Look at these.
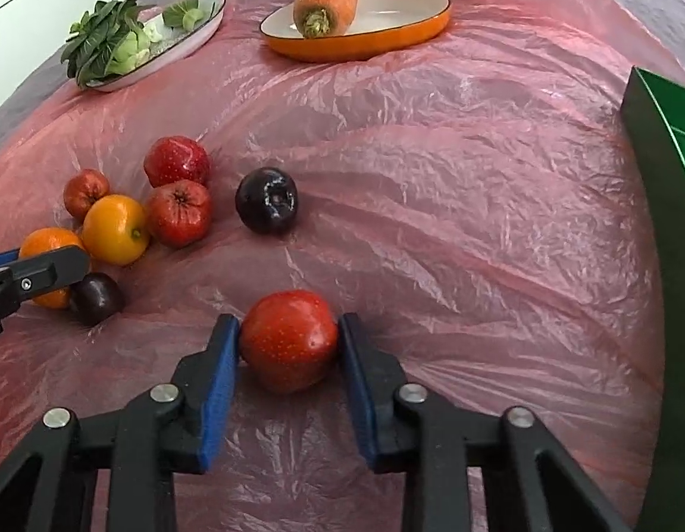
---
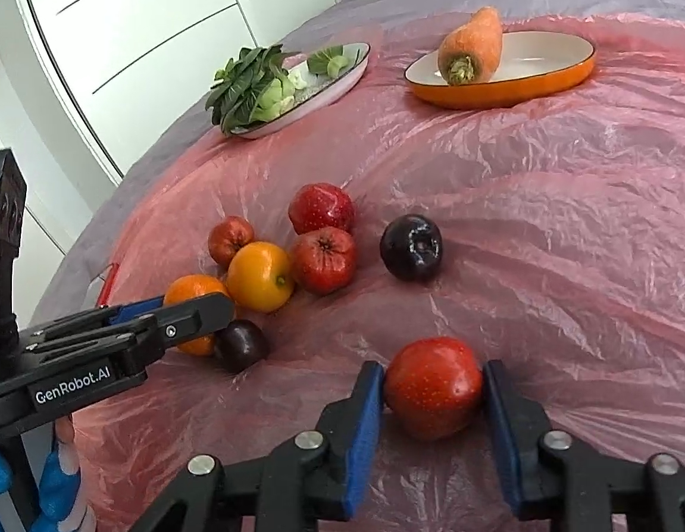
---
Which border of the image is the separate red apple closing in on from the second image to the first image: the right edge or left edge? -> left edge
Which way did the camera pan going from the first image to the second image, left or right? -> left
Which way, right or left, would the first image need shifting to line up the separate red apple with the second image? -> right
